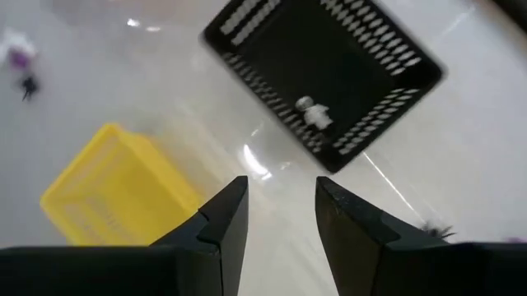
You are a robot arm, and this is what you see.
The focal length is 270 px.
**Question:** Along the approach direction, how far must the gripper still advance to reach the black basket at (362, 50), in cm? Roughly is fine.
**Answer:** 16 centimeters forward.

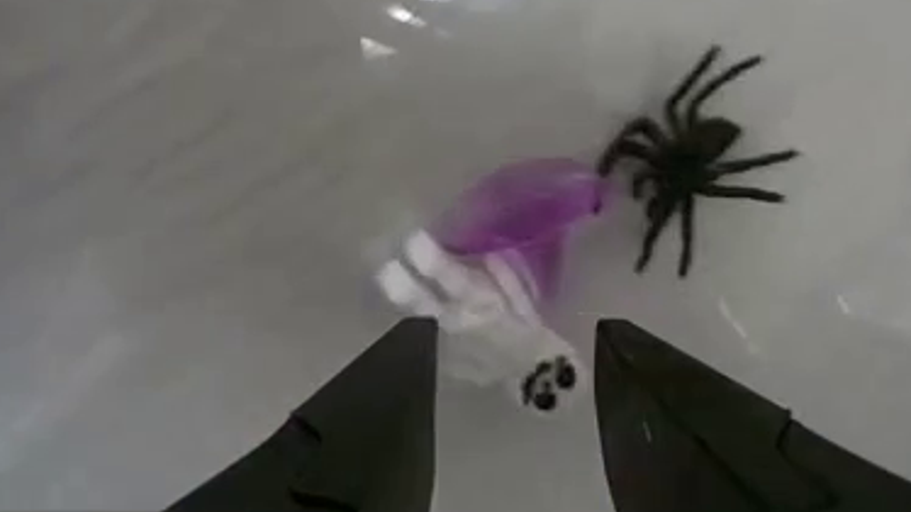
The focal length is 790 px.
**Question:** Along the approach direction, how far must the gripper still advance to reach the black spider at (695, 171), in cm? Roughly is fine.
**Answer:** 2 centimeters forward.

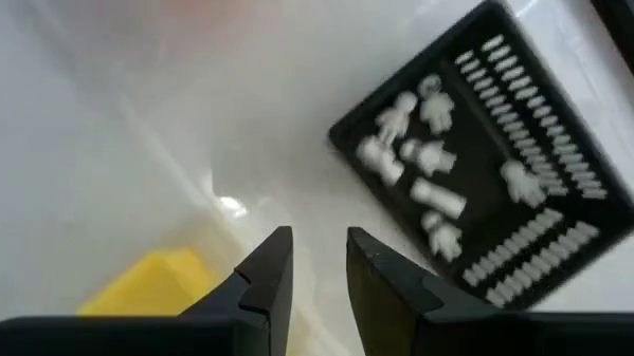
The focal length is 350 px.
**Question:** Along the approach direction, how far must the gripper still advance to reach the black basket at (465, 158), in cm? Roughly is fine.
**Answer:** 13 centimeters forward.

